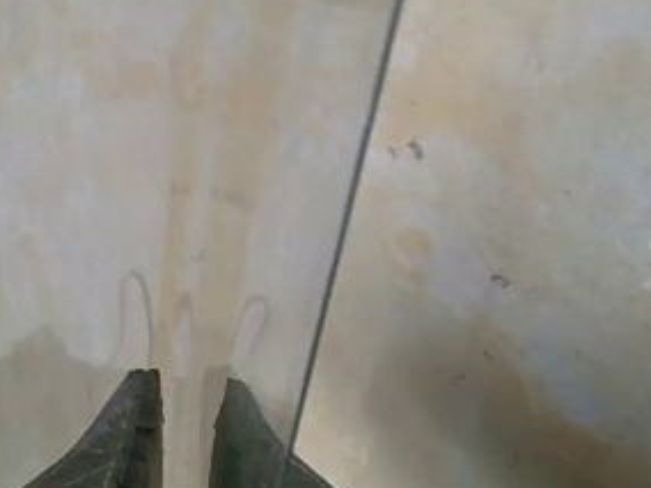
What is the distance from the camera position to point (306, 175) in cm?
15.8

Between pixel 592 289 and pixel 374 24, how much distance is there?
5.0 centimetres

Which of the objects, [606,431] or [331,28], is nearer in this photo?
[606,431]

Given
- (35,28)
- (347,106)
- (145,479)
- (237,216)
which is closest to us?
(145,479)

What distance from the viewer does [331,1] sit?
149 millimetres

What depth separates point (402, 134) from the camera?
138mm

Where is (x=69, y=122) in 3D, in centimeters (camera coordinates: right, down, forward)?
(-6.2, -3.0, 23.6)

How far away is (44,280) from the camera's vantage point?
26.1 cm

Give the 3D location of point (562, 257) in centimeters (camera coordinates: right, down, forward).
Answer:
(2.7, 0.2, 11.8)

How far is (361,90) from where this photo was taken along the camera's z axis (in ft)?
0.475

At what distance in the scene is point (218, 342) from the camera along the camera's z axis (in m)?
0.186

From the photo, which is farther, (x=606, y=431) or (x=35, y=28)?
(x=35, y=28)

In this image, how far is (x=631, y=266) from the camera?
0.110 meters

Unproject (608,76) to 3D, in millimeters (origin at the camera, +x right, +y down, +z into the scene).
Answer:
(30, -18, 110)

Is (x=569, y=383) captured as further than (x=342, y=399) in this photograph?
No

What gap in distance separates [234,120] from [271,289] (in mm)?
31

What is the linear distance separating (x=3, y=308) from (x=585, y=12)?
226 millimetres

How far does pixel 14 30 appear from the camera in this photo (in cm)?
26.4

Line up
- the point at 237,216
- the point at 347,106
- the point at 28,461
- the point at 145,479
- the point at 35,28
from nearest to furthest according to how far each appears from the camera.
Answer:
the point at 145,479, the point at 347,106, the point at 237,216, the point at 35,28, the point at 28,461

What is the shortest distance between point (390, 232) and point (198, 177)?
57 millimetres

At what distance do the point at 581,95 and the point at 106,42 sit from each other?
0.131 metres

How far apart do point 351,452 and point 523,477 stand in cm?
3.5

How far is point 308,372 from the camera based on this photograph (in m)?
0.160
